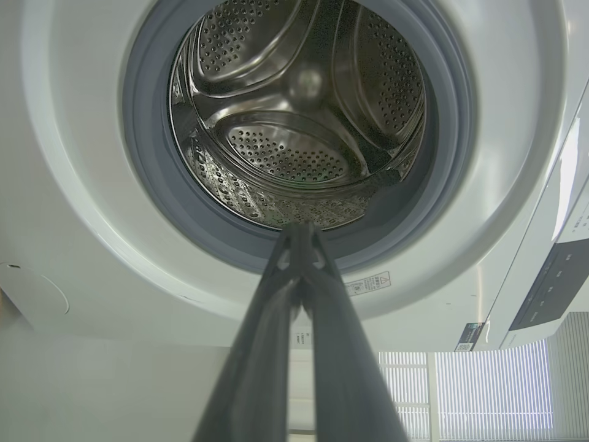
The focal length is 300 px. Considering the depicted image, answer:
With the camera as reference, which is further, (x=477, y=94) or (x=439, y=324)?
(x=439, y=324)

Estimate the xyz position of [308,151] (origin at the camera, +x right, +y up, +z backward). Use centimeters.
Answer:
(3.1, 16.2, -71.0)

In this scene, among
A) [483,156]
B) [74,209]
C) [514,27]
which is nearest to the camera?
[514,27]

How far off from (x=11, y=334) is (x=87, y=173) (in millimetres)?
366

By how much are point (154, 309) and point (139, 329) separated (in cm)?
6.5

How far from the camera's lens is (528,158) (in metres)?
0.278

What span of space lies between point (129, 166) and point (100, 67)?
10.1cm

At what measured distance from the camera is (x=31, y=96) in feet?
0.932

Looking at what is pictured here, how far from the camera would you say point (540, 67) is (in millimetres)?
235

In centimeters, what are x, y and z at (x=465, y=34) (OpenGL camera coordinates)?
(14.1, 15.4, -23.7)

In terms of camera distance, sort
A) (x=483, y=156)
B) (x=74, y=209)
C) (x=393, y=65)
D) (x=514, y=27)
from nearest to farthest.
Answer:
1. (x=514, y=27)
2. (x=483, y=156)
3. (x=74, y=209)
4. (x=393, y=65)

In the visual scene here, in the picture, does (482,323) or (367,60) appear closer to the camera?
(482,323)

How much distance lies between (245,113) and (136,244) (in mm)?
387

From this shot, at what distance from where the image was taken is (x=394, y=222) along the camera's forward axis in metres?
0.353

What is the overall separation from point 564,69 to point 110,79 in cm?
40.0

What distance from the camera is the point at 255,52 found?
1.929 ft

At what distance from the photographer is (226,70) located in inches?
24.25

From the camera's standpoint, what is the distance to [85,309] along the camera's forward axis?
18.05 inches

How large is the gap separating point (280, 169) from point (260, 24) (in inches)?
12.02

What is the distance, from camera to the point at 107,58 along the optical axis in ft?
0.907

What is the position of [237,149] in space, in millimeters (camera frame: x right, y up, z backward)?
(-133, 166, -712)

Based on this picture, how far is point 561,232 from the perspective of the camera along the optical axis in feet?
1.038

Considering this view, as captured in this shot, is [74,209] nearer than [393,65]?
Yes
